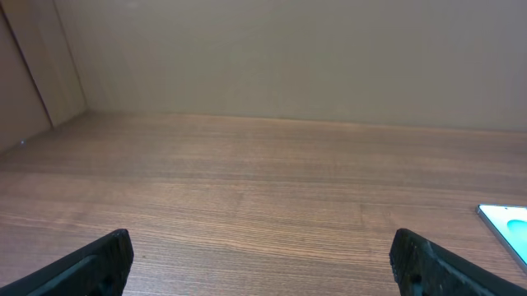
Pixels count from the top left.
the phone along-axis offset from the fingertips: 19.6 centimetres
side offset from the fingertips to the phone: right 30.9 centimetres
